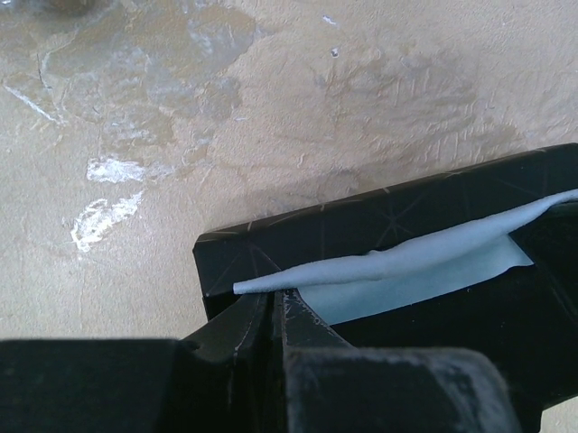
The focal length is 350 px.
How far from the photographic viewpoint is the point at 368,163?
0.16 m

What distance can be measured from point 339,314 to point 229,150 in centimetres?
8.1

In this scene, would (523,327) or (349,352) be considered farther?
(523,327)

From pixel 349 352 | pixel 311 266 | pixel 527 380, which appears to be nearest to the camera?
pixel 349 352

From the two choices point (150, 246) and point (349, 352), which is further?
point (150, 246)

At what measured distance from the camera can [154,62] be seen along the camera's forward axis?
138mm

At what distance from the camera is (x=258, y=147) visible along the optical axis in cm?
14.8

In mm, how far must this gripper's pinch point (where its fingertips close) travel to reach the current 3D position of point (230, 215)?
32

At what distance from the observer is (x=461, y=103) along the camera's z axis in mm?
160

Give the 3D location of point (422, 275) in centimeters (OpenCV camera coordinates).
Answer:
(5.2, 2.3, 14.1)

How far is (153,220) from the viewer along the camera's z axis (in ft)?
0.47

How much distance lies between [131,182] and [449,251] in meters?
0.13

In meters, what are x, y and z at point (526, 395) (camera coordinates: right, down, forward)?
(0.096, 0.073, 0.144)

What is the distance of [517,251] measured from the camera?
0.15m

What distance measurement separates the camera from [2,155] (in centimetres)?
13.3

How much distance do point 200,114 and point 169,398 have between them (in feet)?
0.42

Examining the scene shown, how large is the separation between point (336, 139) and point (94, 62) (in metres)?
0.10

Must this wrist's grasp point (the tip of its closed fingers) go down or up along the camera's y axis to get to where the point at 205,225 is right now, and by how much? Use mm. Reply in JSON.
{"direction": "up", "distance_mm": 23}

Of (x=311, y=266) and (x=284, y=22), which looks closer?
(x=311, y=266)

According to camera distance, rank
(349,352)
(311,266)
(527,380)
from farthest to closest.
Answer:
(527,380), (311,266), (349,352)

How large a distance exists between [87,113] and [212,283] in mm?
85

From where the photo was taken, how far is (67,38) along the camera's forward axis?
13.3 centimetres

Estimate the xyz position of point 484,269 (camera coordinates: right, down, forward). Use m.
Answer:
(0.082, 0.021, 0.149)

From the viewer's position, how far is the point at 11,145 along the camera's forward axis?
0.437 ft

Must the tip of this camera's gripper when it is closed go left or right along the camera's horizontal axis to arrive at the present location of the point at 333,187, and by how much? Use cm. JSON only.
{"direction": "right", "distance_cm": 2.6}

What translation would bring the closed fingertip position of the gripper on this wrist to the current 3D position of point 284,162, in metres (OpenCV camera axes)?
(0.005, -0.049, 0.002)

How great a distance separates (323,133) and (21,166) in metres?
0.12
